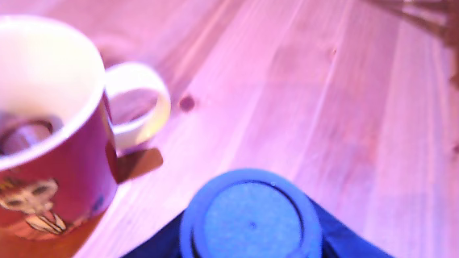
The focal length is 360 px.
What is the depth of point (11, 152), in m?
0.194
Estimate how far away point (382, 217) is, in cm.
21.5
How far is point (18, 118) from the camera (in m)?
0.199
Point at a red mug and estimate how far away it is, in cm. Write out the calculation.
Position in the image: (41, 70)
Opposite edges: (73, 28), (73, 228)
Apparent span = 228 - 28 = 200 px
Physical span ≈ 9.8 cm
Depth = focal length × physical span / apparent span = 360 × 9.8 / 200 = 17.6 cm
